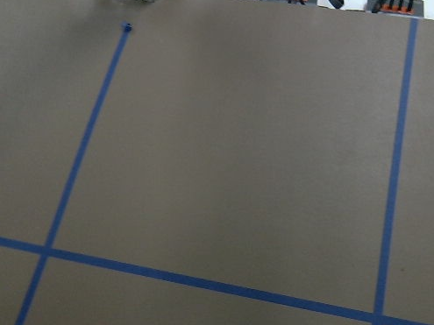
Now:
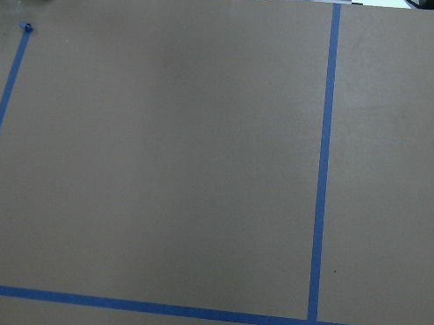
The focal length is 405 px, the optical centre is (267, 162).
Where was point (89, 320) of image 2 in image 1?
[170, 293]
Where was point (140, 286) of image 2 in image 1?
[218, 267]
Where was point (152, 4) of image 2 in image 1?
[239, 11]
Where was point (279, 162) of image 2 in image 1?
[352, 163]
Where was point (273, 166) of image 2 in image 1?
[347, 166]
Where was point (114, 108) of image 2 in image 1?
[201, 103]
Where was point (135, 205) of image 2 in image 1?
[216, 192]
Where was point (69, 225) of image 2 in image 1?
[156, 205]
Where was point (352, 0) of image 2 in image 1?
[424, 16]
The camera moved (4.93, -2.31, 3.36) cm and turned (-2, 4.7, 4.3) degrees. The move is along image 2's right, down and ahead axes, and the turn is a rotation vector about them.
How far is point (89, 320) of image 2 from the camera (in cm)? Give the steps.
In image 1: (170, 293)
Lens distortion: small
Corrected for the turn = (170, 293) rotated by (2, -4.7, -4.3) degrees = (145, 288)
Disparity in x = 145 - 89 = 56 px
Pixels from centre = 145 - 267 = -122 px
Depth = (focal length × move right - pixels from centre × move ahead) / disparity = (405 × 4.93 - (-122) × 3.36) / 56 = (1996.65 - (-409.92)) / 56 = 2406.57 / 56 = 43.0 cm
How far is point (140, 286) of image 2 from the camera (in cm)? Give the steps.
In image 1: (218, 267)
Lens distortion: small
Corrected for the turn = (218, 267) rotated by (2, -4.7, -4.3) degrees = (192, 258)
Disparity in x = 192 - 140 = 52 px
Pixels from centre = 192 - 267 = -75 px
Depth = (focal length × move right - pixels from centre × move ahead) / disparity = (405 × 4.93 - (-75) × 3.36) / 52 = (1996.65 - (-252)) / 52 = 2248.65 / 52 = 43.2 cm
